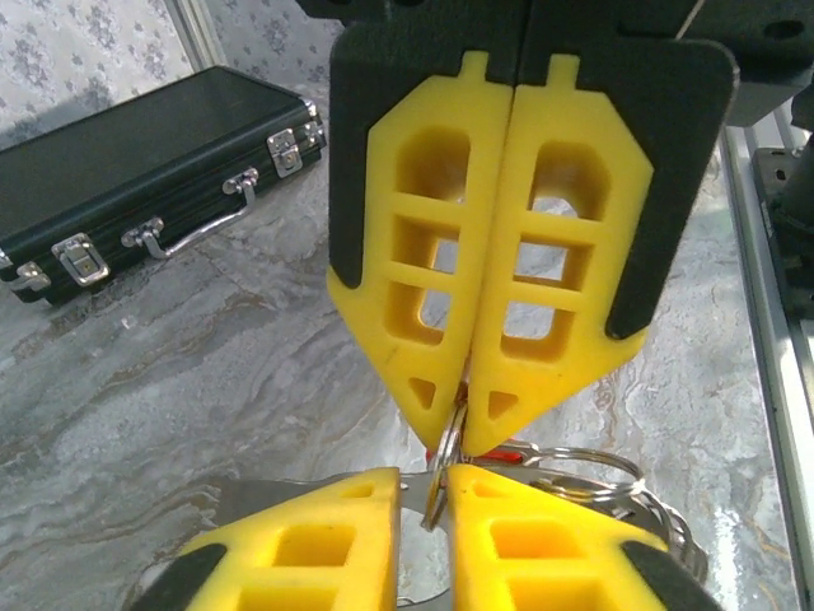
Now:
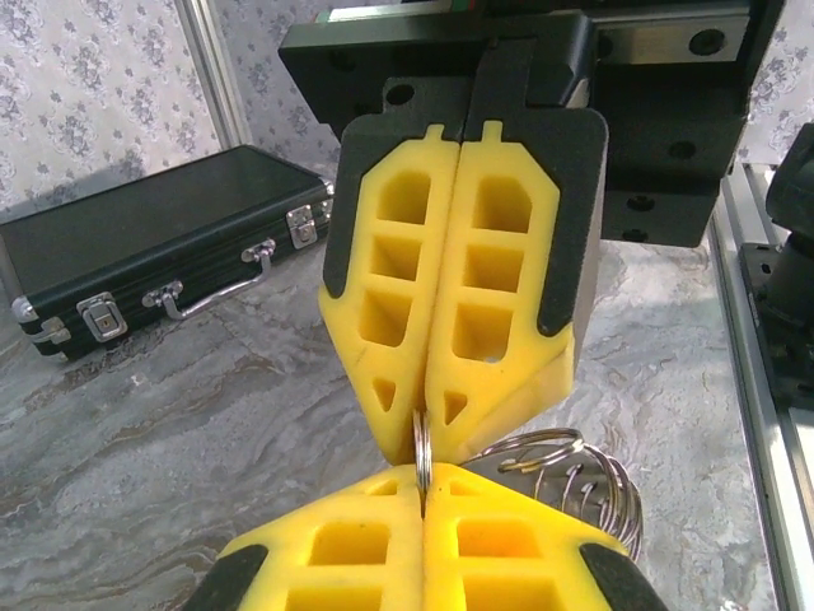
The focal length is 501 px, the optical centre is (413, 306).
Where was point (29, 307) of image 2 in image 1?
[2, 253]
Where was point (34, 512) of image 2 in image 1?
[35, 459]
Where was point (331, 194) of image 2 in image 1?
[313, 115]
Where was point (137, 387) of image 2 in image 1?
[128, 330]
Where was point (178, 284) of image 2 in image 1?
[158, 221]
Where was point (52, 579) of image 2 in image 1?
[60, 523]
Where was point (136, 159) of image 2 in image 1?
[102, 88]
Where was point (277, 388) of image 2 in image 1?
[271, 325]
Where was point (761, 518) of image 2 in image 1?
[769, 432]
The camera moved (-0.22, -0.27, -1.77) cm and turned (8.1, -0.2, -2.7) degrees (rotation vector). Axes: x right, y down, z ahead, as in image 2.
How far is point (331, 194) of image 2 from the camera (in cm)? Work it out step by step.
Match in image 1: (313, 115)
Lens distortion: small
Without the rotation = (313, 115) rotated by (-8.1, 0.2, 2.7) degrees = (326, 188)
Shift in y = 188 - 194 = -6 px, too small to triangulate
Estimated depth ≈ 51.3 cm
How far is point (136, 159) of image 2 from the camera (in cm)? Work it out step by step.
Match in image 1: (102, 88)
Lens distortion: small
Without the rotation = (102, 88) rotated by (-8.1, 0.2, 2.7) degrees = (128, 155)
Shift in x = 128 - 136 = -8 px, too small to triangulate
Estimated depth ≈ 70.0 cm
